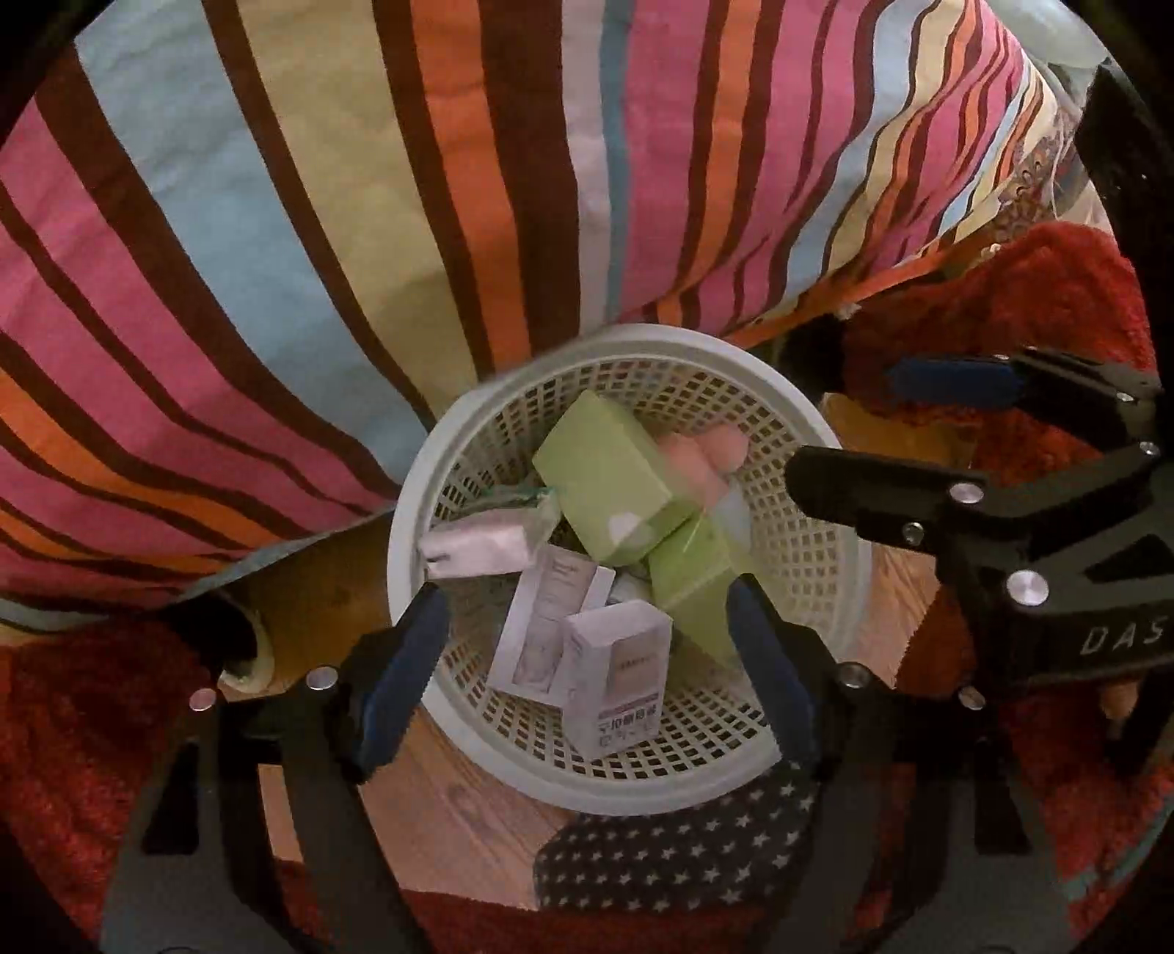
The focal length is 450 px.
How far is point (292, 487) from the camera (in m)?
0.19
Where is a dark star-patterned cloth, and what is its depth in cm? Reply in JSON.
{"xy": [731, 849], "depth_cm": 15.1}
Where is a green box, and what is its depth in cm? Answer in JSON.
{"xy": [617, 488], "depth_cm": 22.0}
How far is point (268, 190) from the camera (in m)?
0.07
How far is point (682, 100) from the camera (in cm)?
10.8
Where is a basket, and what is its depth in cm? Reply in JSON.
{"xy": [682, 379], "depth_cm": 23.0}
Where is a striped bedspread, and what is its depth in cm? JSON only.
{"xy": [279, 227], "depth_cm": 8.5}
